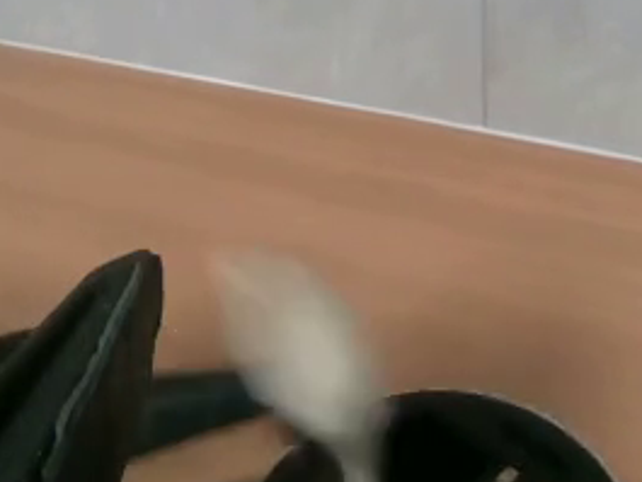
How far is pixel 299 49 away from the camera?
2.778 ft

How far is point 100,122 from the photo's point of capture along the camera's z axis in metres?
0.937

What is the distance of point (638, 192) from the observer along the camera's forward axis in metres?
0.702

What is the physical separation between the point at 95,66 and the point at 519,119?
53.4cm

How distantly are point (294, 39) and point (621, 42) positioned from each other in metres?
0.336

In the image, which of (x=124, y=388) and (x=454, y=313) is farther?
(x=454, y=313)

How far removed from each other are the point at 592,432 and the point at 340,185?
0.366 meters

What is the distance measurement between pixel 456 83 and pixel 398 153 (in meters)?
0.090

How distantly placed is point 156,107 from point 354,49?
0.257 metres

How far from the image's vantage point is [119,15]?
950 millimetres

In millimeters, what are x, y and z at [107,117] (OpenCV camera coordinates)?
(-238, -138, 938)

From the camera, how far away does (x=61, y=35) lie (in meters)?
1.025

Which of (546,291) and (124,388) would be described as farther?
(546,291)

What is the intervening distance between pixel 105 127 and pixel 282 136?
0.696 feet

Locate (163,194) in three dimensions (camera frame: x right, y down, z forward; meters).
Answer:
(-0.158, -0.045, 0.834)

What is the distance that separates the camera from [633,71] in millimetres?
674

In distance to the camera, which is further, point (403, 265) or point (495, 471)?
point (403, 265)

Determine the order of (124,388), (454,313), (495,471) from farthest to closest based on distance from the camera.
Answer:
(454,313)
(495,471)
(124,388)

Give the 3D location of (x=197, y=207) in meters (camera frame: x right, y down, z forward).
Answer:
(-0.120, -0.032, 0.808)

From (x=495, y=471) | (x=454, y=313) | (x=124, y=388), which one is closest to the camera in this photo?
(x=124, y=388)

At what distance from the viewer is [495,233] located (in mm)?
709

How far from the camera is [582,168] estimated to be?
29.04 inches

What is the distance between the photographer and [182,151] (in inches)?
34.51
